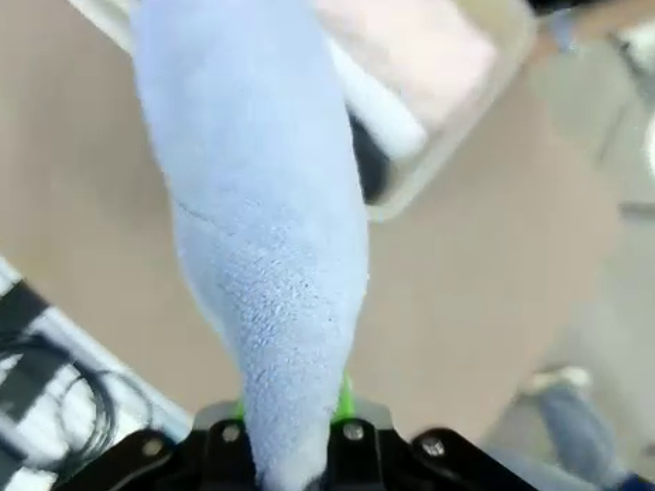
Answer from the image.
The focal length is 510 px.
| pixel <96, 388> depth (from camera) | 663 millimeters. |
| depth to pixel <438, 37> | 445 millimeters. |
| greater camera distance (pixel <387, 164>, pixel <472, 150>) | Pixel <472, 150>. |
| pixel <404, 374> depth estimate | 628 millimeters. |
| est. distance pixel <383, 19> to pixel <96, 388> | 607 millimeters. |
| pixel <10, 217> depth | 487 millimeters. |
